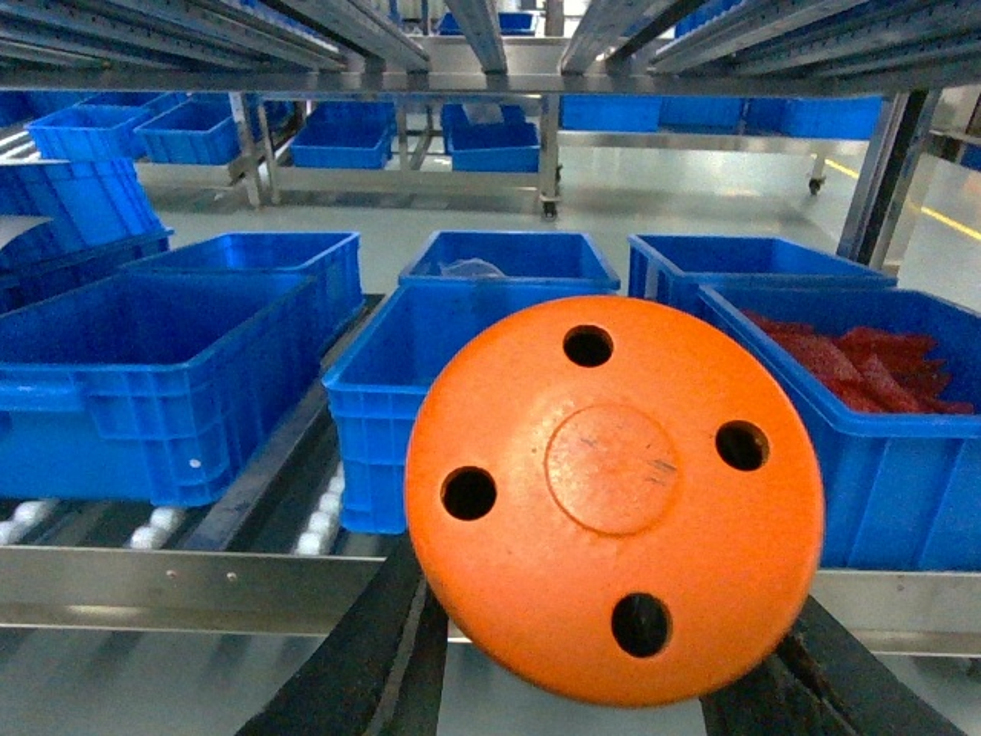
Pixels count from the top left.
Give me the width of the orange round holed cap, please. A rough figure will do. -> 5 centimeters
What depth would a depth sensor at the camera report for the orange round holed cap? A rough figure will do. -> 6 centimeters
